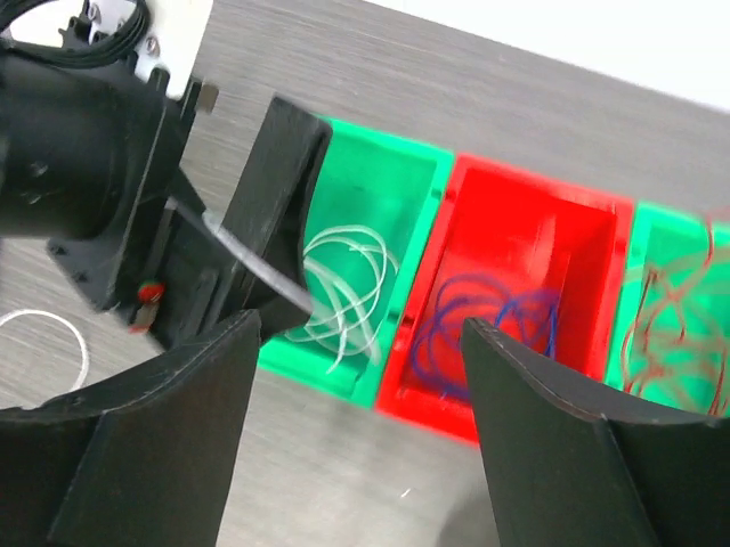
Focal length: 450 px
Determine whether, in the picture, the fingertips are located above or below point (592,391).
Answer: above
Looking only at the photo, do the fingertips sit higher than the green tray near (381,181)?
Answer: no
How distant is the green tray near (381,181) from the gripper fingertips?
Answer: 0.232 m
